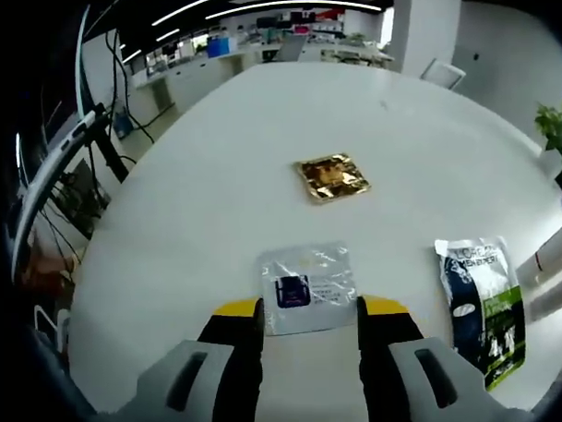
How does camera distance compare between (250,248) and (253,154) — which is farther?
(253,154)

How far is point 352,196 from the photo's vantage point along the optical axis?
17.4cm

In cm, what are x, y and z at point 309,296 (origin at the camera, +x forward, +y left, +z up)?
(12.4, -1.9, -5.9)

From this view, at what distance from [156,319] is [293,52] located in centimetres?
194.6

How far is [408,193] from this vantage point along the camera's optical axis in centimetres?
16.9

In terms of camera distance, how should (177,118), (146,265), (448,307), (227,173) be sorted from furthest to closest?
(177,118), (227,173), (146,265), (448,307)

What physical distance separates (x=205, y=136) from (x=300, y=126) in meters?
0.151

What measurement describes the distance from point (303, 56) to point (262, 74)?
59.26 inches

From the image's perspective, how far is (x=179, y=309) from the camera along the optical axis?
0.406 ft

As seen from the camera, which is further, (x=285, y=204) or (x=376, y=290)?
(x=285, y=204)

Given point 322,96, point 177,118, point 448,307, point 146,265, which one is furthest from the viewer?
point 177,118

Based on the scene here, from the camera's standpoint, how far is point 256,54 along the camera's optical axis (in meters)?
2.184

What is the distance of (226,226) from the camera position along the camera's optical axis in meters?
0.168

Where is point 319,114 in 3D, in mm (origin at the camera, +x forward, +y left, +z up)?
(289, -60, 158)

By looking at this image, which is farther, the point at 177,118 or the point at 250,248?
the point at 177,118

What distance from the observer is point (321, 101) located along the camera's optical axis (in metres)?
0.331

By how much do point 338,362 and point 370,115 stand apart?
1.129 ft

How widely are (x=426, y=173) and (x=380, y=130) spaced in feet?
0.335

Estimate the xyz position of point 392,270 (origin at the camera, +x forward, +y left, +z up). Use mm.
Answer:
(125, -83, -45)

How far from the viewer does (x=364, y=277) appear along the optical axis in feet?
0.414

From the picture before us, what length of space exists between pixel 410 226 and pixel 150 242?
0.250m

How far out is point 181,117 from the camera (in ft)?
1.211

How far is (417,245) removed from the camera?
0.134 metres
